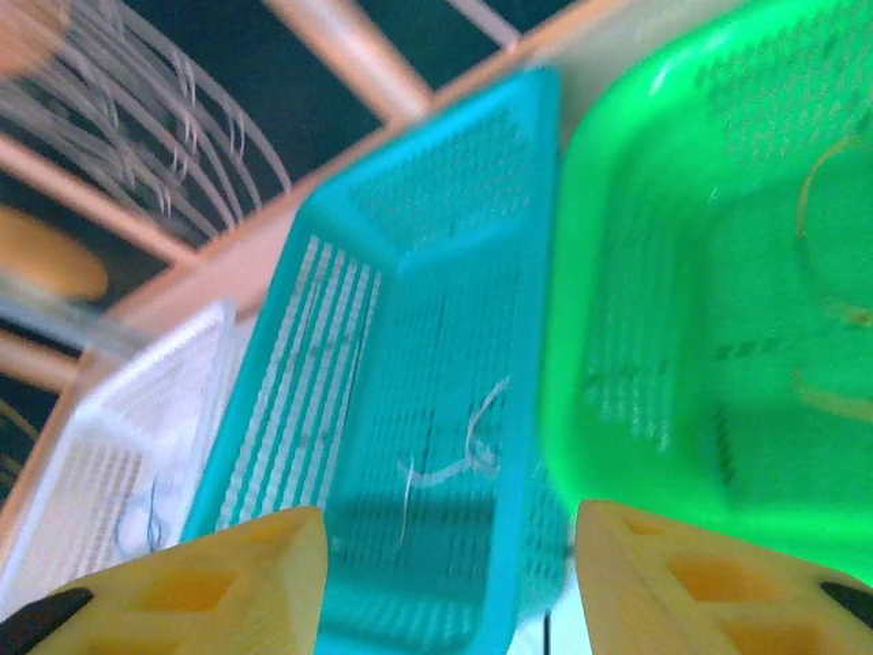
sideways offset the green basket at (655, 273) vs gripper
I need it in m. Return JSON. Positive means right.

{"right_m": 0.116}

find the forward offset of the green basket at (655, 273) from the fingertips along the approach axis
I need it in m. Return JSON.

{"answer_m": 0.208}

